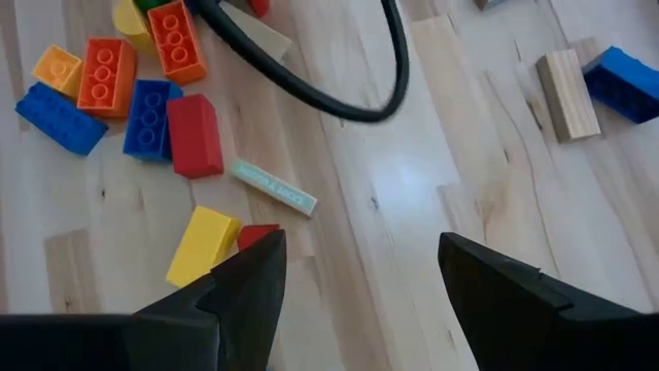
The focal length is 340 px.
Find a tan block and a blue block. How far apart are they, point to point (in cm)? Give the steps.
Tan block: at (566, 93), depth ≈ 27.0 cm
Blue block: at (623, 83), depth ≈ 25.6 cm
Offset in the image plane ≈ 3.4 cm
Depth offset = 27.0 − 25.6 = 1.4 cm
Straight-line distance = √(offset in the image plane² + depth offset²) = √(3.4² + 1.4²) = 3.7 cm
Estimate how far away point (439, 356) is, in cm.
25.5
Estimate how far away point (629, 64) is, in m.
0.255
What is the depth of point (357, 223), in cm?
27.4
